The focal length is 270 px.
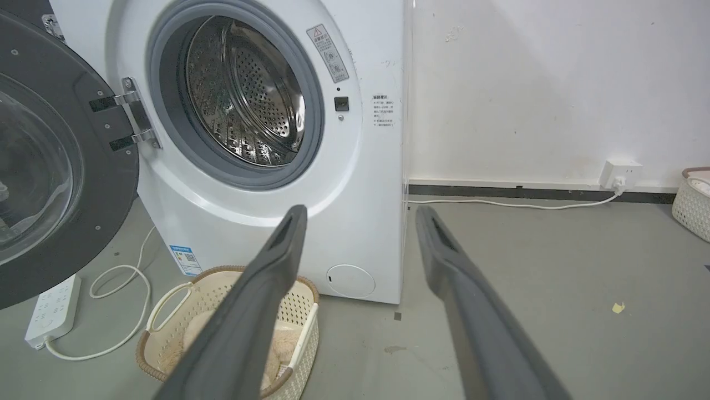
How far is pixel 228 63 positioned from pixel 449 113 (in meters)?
0.664

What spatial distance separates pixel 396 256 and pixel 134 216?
1179 millimetres

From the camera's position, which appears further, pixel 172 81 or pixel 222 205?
pixel 222 205

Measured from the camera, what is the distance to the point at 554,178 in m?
0.930

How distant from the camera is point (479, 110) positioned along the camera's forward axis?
2.852ft

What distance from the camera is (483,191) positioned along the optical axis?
1.007 m

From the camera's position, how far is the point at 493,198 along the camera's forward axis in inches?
39.59

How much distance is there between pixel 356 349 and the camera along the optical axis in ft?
1.904

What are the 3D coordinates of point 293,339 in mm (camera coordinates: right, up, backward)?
(-121, -284, -542)

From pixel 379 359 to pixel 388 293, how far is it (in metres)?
0.134

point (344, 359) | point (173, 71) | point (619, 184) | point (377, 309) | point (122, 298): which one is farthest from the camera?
point (619, 184)

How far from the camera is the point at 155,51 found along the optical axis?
1.490ft

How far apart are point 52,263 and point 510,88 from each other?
116.2 cm

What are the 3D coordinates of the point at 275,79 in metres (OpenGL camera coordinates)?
(-0.223, 0.333, -0.770)

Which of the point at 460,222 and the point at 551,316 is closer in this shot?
the point at 551,316

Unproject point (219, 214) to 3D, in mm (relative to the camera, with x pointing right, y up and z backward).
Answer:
(-297, -38, -601)

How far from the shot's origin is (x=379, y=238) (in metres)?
0.533

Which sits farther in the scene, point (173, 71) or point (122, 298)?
point (122, 298)

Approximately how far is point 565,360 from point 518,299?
0.151m

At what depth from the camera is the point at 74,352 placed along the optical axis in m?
0.609

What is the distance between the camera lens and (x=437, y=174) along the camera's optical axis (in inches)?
39.92

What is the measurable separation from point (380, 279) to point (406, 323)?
0.427 feet

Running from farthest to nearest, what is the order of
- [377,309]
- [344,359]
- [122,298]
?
1. [122,298]
2. [377,309]
3. [344,359]
